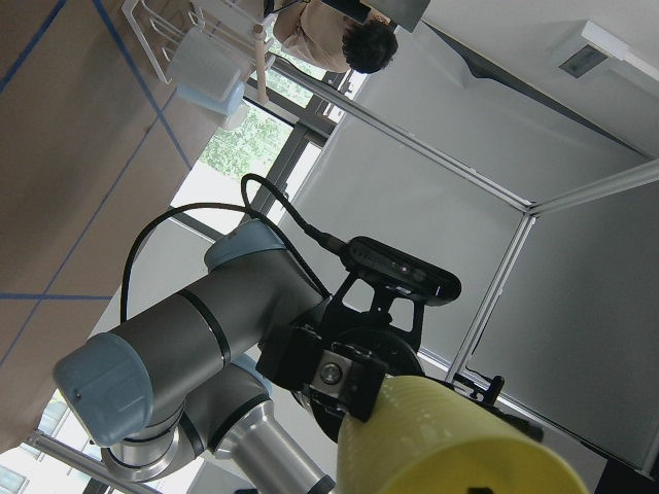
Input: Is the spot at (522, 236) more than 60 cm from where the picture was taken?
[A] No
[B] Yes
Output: B
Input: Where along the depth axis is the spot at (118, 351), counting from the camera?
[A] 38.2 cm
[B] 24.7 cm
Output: A
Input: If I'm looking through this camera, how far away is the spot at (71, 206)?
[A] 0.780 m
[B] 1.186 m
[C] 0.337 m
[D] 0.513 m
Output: A
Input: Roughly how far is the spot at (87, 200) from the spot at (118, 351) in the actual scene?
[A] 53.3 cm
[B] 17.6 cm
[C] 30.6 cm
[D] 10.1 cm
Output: A
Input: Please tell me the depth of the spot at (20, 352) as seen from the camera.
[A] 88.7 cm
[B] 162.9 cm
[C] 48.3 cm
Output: A
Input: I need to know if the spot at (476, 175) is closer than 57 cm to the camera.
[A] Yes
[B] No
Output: B
